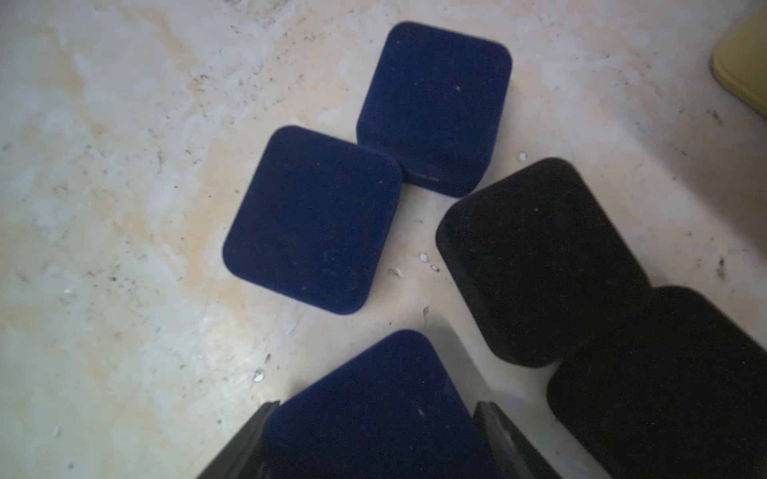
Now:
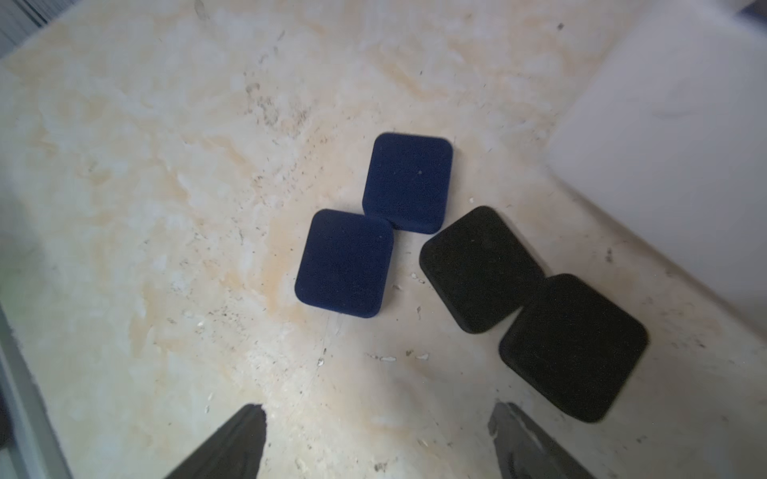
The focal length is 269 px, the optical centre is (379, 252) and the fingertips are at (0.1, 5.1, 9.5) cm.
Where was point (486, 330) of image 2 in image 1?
[544, 363]
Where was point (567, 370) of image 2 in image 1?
[682, 455]
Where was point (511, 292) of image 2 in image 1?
[594, 305]
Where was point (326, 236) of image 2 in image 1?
[289, 169]
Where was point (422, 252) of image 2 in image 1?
[445, 219]
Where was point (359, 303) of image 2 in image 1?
[330, 290]
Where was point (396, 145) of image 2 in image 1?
[422, 42]
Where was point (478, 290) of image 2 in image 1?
[538, 294]
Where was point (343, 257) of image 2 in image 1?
[314, 208]
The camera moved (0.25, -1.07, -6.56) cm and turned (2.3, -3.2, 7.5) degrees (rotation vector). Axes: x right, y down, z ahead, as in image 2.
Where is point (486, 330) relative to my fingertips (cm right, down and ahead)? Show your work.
Same point in image 1: (544, 363)
Lens distortion: small
Without the rotation = (544, 363) rotated by (-2.3, 3.2, -7.5) degrees = (583, 356)
Shift in x = 583 − 486 = 97 px
Pixels from centre = 583 − 379 = 204 px
Depth = (focal length × move right − pixels from centre × move ahead) / shift = (269 × 0.25 − 204 × (-6.56)) / 97 = (67.25 − (-1338.24)) / 97 = 1405.49 / 97 = 14.5 cm
Right of the camera ≈ 5.8 cm
Down from the camera ≈ 3.9 cm
Offset = (right, down, depth) − fingertips = (5.8, 3.9, 14.5) − (0.1, 5.1, 9.5) = (5.7, -1.2, 5.0) cm
Would closing now pinch that exact spot? no
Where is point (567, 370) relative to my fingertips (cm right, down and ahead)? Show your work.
Same point in image 1: (682, 455)
Lens distortion: small
Without the rotation = (682, 455) rotated by (-2.3, 3.2, -7.5) degrees = (757, 441)
Shift in x = 757 − 567 = 190 px
Pixels from centre = 757 − 379 = 378 px
Depth = (focal length × move right − pixels from centre × move ahead) / shift = (269 × 0.25 − 378 × (-6.56)) / 190 = (67.25 − (-2479.68)) / 190 = 2546.93 / 190 = 13.4 cm
Right of the camera ≈ 9.4 cm
Down from the camera ≈ 5.5 cm
Offset = (right, down, depth) − fingertips = (9.4, 5.5, 13.4) − (0.1, 5.1, 9.5) = (9.3, 0.4, 3.9) cm
Would closing now pinch that exact spot? no
